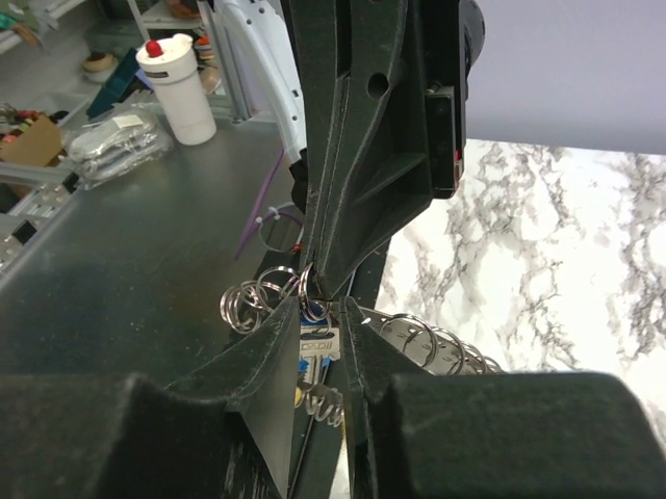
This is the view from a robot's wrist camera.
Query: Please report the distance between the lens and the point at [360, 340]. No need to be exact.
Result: About 0.10 m.
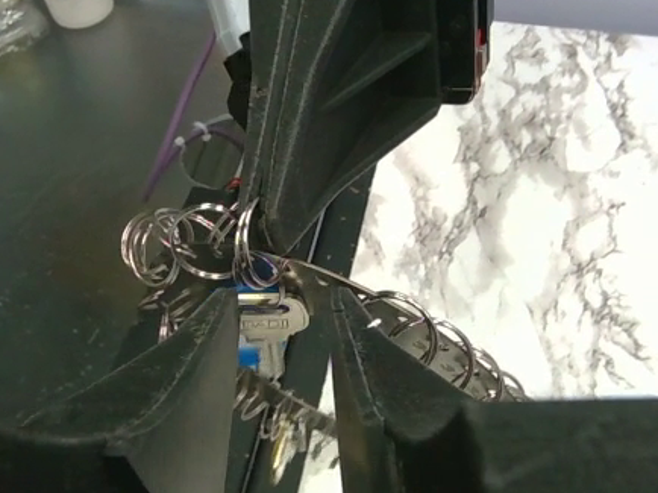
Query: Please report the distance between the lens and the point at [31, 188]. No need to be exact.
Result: About 0.56 m.
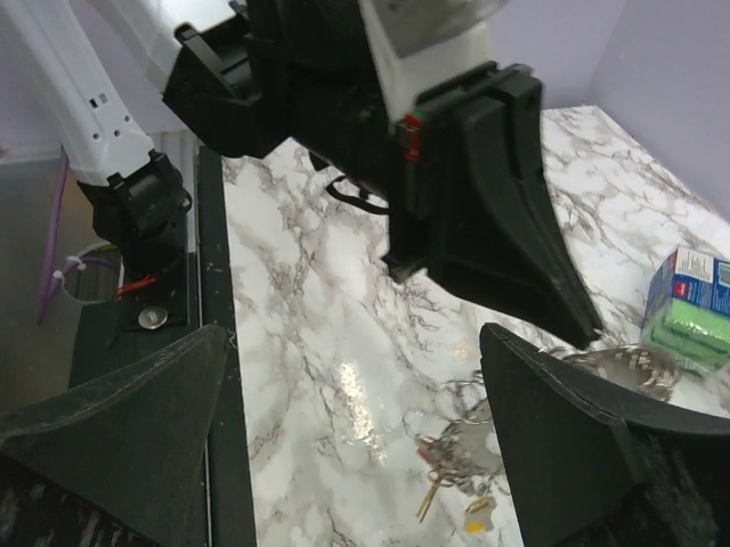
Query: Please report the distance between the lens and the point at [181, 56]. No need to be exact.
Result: About 0.25 m.
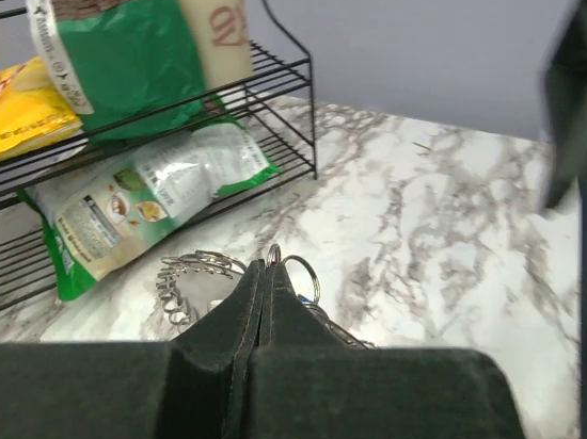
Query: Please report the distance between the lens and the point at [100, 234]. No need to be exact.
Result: About 0.41 m.
